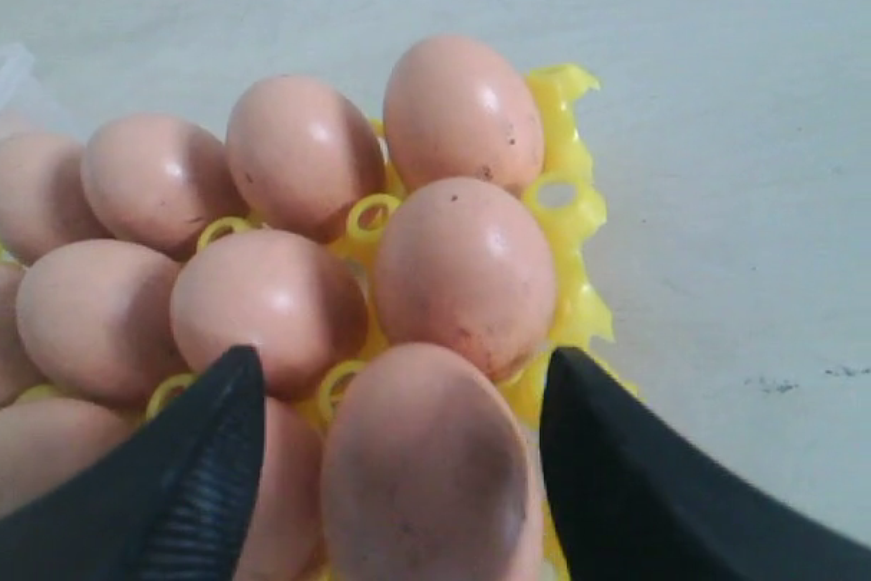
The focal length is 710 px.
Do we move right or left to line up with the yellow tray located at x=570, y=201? Right for the yellow tray located at x=570, y=201.
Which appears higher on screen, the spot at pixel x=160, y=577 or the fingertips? In the frame, the fingertips appear higher than the spot at pixel x=160, y=577.
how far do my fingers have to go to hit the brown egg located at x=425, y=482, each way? Travel 0.3 centimetres right, 1.2 centimetres down and 0.8 centimetres back.
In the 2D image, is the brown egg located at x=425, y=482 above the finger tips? No.
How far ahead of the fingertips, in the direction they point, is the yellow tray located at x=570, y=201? Around 6.5 centimetres to go.
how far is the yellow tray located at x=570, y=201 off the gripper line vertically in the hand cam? Roughly 1.1 centimetres up.
